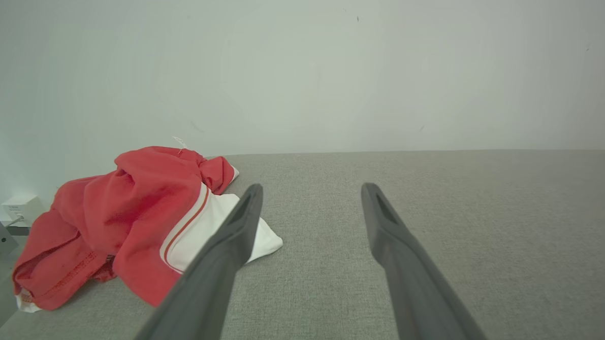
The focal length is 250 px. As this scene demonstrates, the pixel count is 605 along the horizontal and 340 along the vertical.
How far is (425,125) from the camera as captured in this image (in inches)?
24.77

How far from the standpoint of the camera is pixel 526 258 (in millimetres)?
229

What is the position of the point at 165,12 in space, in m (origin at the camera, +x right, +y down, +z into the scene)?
(-0.292, -0.337, 0.538)

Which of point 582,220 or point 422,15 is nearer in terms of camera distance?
point 582,220

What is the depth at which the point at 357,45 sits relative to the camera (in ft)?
1.830

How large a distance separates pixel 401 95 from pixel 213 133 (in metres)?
0.479

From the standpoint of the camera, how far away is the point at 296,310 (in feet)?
0.669

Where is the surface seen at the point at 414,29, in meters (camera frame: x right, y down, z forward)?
(0.248, -0.309, 0.542)

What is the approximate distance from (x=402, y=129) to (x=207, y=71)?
0.498 m

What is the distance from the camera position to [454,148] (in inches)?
25.68

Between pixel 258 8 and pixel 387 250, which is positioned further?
pixel 258 8

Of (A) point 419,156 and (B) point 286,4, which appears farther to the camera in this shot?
(B) point 286,4

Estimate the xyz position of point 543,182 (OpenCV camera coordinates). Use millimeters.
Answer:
(365, 19, 345)

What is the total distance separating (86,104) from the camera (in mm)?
616

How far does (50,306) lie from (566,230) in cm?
54.6

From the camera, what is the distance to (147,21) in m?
0.543

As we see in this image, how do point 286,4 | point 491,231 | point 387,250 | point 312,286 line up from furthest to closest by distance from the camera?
point 286,4, point 491,231, point 312,286, point 387,250

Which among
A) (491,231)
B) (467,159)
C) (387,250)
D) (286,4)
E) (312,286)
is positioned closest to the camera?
(387,250)

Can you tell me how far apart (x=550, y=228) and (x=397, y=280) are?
1.070 ft

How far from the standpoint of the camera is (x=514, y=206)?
0.979 feet

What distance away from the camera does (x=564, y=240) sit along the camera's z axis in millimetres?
244

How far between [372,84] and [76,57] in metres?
0.696
